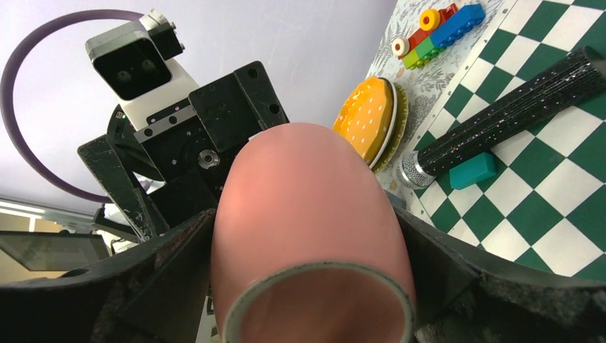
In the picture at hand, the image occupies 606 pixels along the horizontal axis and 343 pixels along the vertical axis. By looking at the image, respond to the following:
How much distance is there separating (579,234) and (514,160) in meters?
0.092

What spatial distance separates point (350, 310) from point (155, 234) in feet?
0.458

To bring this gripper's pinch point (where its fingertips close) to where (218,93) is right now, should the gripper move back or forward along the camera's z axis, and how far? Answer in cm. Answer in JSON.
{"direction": "forward", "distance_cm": 8.3}

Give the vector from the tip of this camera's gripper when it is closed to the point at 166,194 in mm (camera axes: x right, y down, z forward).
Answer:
(-105, -3, 83)

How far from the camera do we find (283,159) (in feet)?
0.377

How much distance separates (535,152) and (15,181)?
1.042 meters

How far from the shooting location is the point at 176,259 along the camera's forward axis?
0.317ft

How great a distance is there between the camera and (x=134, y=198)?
19.9 centimetres

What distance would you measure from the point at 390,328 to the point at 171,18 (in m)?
0.771

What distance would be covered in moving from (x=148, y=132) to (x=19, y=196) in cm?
81.4

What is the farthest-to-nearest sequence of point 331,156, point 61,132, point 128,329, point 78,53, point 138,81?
point 61,132 > point 78,53 > point 138,81 > point 331,156 > point 128,329

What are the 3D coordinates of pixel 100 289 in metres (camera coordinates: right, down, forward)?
(-0.042, 0.023, 0.062)

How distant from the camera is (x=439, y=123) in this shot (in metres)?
0.430

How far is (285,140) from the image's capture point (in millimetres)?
129

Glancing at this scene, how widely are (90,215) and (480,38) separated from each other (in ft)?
3.122

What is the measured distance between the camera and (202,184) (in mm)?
237

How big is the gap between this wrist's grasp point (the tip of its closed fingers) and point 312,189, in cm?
5.2

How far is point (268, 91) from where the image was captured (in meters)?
0.228

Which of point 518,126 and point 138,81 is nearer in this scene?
point 138,81

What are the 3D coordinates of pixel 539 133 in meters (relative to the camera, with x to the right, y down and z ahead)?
(0.223, -0.040, 0.291)

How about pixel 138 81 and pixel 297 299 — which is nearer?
pixel 297 299

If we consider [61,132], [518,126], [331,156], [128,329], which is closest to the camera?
[128,329]

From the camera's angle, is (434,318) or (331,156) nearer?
(434,318)

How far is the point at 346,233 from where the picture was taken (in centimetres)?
8.7

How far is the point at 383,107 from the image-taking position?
0.491 m

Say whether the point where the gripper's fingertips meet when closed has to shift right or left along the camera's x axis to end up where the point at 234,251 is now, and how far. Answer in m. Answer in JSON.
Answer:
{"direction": "left", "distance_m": 0.020}

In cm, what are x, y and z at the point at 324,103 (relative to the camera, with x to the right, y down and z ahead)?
(4.8, -18.9, 81.5)
